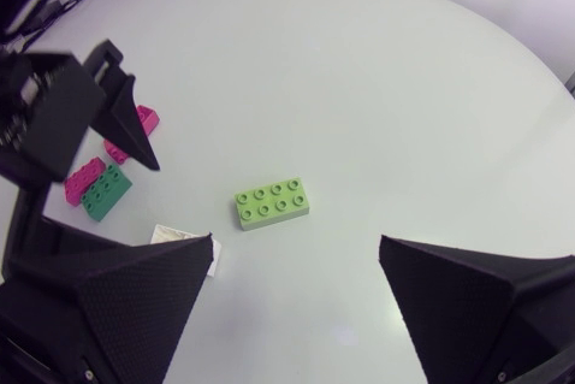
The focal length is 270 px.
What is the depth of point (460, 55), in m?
0.39
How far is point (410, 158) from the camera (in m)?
0.29
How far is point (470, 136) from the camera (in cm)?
30.3
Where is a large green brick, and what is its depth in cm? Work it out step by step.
Location: (268, 205)
Endpoints: (239, 212), (305, 195)
Apparent size = sqrt((305 - 239)^2 + (212 - 195)^2) = 68 px
Physical size: about 6.0 cm
Distance = focal length * physical size / apparent size = 270 * 6.0 / 68 = 23.8 cm
